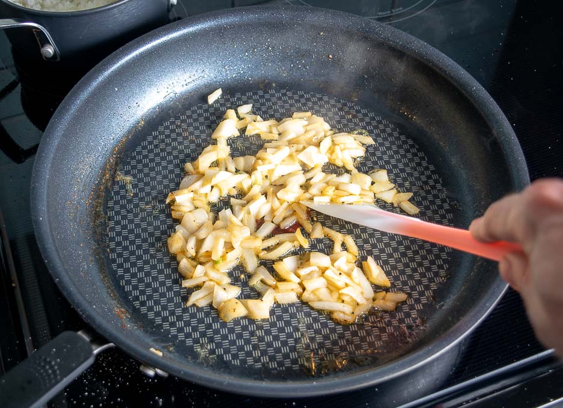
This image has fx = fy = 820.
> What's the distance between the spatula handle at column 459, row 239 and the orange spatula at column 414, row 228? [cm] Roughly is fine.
4 centimeters.
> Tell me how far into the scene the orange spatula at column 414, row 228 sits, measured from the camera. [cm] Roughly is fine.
46 centimeters.
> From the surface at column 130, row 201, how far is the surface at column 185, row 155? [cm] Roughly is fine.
5 centimeters.
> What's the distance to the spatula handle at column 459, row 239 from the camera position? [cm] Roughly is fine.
42 centimeters.
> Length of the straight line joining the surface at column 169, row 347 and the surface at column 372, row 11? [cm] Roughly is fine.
34 centimeters.
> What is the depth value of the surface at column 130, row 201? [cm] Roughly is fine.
56 centimeters.
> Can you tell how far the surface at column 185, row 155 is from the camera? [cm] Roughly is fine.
59 centimeters.
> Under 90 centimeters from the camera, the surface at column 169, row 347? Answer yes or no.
Yes.
